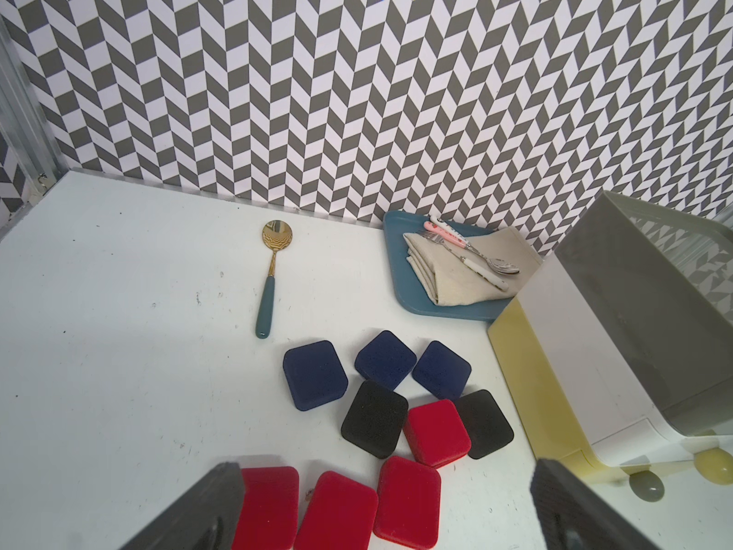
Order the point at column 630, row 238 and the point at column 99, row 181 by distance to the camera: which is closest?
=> the point at column 630, row 238
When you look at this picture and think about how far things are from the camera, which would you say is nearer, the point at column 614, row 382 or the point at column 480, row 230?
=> the point at column 614, row 382
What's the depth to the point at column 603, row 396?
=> 26.8 cm
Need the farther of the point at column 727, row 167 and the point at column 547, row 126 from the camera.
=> the point at column 727, row 167
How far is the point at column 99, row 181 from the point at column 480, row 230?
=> 60.5 cm
